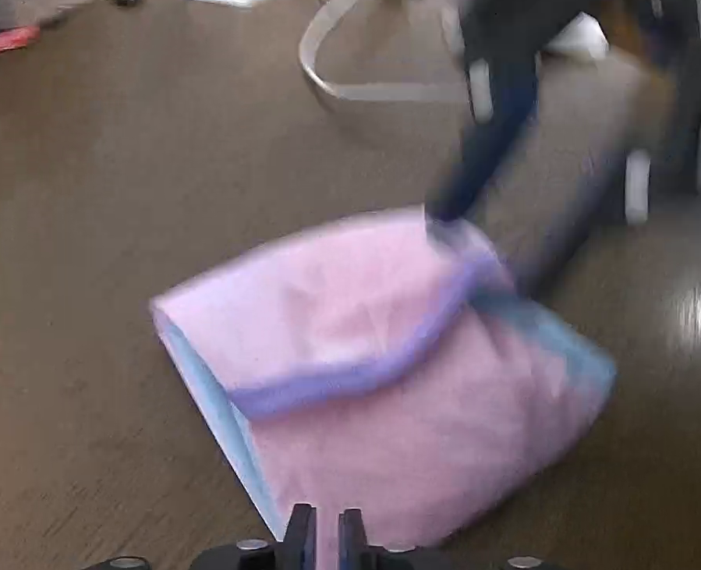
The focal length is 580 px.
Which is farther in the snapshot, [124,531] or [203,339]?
[203,339]

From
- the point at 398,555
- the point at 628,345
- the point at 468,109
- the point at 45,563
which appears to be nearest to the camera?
the point at 398,555

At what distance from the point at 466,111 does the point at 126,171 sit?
22.5 centimetres

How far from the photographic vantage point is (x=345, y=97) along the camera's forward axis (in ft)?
1.251

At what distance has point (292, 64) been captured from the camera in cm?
41.1

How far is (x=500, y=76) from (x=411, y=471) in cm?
15.7

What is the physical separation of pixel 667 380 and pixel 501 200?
0.132 metres

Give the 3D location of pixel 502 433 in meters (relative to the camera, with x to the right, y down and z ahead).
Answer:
(0.052, 0.049, 0.191)

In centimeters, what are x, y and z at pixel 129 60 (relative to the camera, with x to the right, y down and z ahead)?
(-16.3, -17.6, 40.3)

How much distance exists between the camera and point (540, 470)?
206 millimetres

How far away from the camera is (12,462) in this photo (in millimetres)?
180

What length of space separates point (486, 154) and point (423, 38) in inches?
11.85

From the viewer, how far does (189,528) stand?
17.4 centimetres

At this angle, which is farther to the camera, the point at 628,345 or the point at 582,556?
the point at 628,345

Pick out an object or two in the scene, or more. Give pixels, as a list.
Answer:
- purple hem (354, 371)

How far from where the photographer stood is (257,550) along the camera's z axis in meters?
0.099

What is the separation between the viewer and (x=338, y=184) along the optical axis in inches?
12.17

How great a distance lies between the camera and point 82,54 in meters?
0.412
